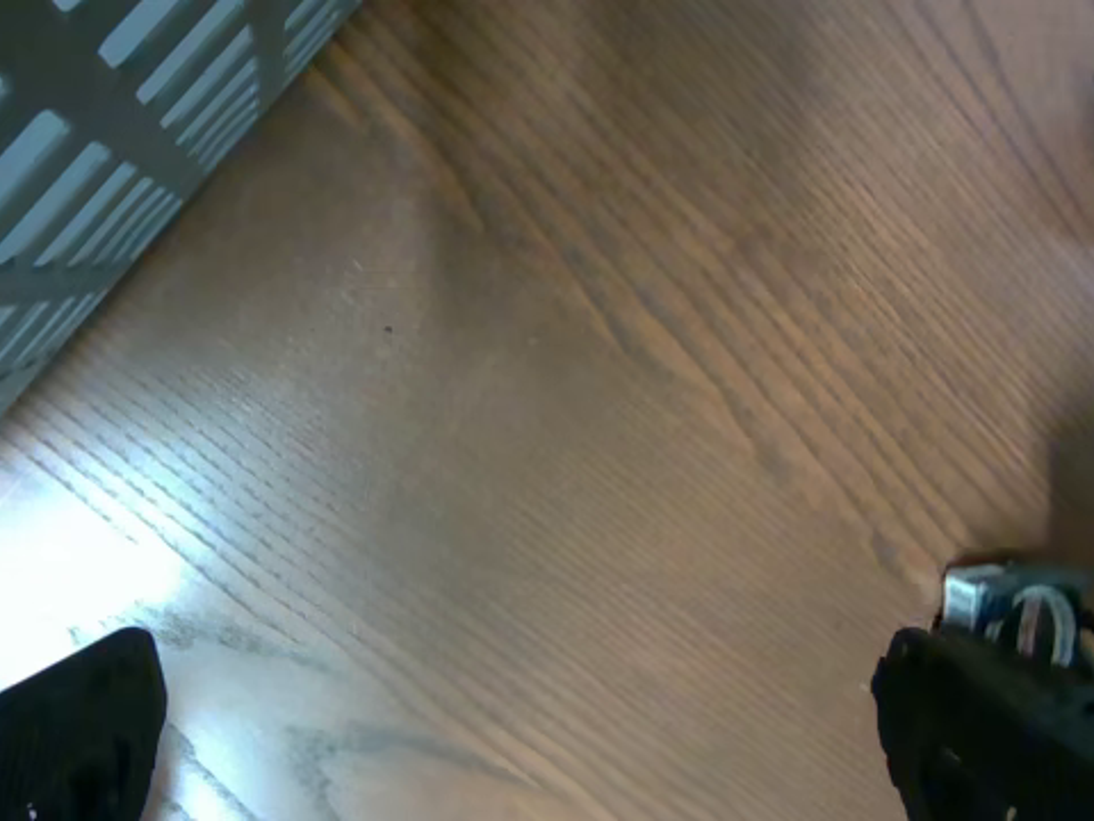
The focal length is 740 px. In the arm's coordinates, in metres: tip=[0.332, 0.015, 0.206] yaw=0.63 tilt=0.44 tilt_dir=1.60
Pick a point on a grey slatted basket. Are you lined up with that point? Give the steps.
Grey slatted basket: at (10, 128)
Spot straight below the gripper: (376, 444)
Offset right in the picture ≈ -0.067 m
Offset up in the picture ≈ 0.074 m
Picture right, in the arm's axes = (cos(yaw), sin(yaw)) = (cos(0.63), sin(0.63)) = (0.808, 0.589)
Picture up, in the arm's axes = (-sin(yaw), cos(yaw)) = (-0.589, 0.808)
Move = offset right × picture right + offset up × picture up = -0.067 × (0.808, 0.589) + 0.074 × (-0.589, 0.808) = (-0.098, 0.020) m
New position = tip + move = (0.332, 0.015) + (-0.098, 0.020) = (0.234, 0.035) m
Distance to move = √((-0.098)² + 0.020²) = 0.100 m
Lined up (within 0.02 m)? 0.100 ≥ 0.02, so no
